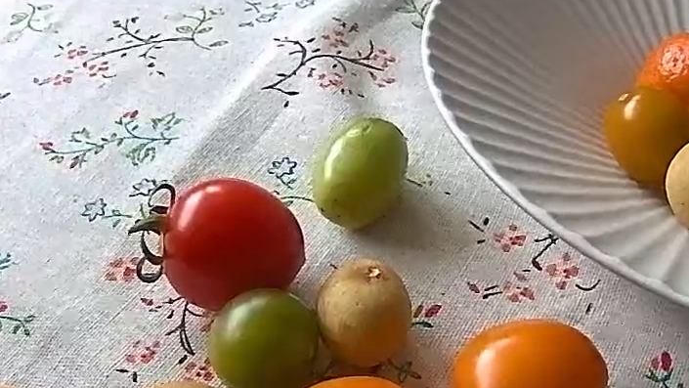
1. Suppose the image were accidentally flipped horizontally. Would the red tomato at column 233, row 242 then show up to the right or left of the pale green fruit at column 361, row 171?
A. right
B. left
A
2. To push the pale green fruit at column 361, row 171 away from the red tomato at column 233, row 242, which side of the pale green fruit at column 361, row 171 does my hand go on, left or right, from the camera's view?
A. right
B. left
B
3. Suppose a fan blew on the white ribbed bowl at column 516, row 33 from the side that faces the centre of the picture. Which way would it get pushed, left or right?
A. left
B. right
B
